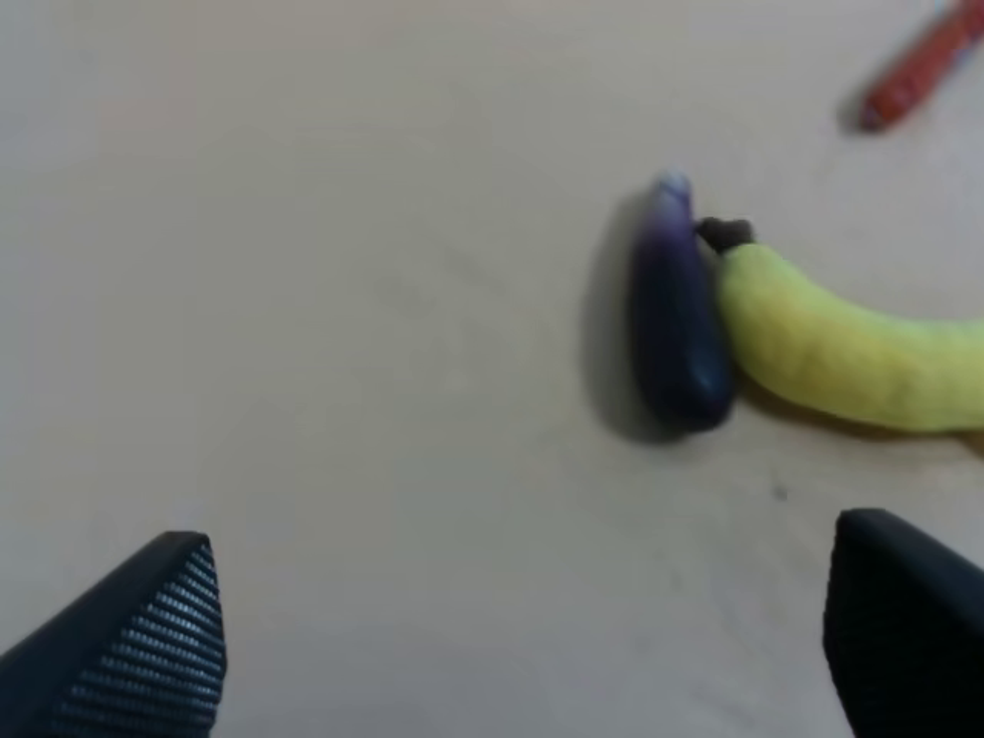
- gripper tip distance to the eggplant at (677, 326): 29.7cm.
